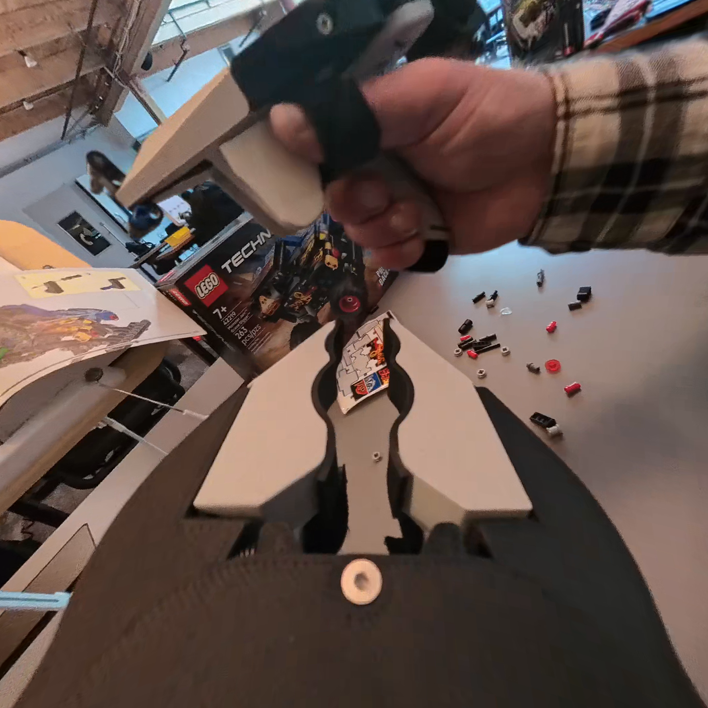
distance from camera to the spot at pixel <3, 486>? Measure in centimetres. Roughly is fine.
22 centimetres.

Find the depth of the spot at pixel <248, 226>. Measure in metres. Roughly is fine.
0.34 metres.

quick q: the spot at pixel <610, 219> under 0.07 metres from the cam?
No.

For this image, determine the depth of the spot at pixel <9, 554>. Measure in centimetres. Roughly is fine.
151 centimetres.

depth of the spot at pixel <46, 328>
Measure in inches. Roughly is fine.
10 inches.

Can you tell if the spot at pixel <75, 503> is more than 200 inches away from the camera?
No.

